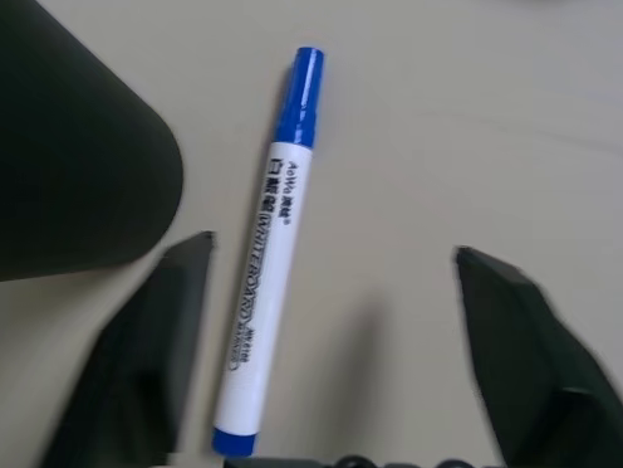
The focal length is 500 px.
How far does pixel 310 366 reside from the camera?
162mm

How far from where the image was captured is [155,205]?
0.496ft

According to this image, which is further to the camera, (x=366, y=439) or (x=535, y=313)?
(x=366, y=439)

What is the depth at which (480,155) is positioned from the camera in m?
0.159

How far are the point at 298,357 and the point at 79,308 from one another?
0.268ft

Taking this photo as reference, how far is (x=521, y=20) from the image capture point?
161 millimetres

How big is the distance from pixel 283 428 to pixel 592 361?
105mm

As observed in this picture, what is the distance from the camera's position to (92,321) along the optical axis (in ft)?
0.570

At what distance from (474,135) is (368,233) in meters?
0.046

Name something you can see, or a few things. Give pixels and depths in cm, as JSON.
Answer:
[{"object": "blue-capped marker", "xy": [273, 243], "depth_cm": 15.4}]

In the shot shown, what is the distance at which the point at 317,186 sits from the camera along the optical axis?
6.52 inches

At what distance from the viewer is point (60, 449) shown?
0.217 feet

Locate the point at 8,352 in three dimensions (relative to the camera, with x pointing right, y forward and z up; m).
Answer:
(-0.113, 0.178, -0.044)

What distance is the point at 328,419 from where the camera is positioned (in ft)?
0.526

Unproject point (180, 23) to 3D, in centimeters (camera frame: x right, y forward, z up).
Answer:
(-4.9, 17.9, 7.8)

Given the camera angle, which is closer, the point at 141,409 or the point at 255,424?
the point at 141,409

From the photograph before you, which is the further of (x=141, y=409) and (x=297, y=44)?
(x=297, y=44)

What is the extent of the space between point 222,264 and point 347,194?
0.048 meters
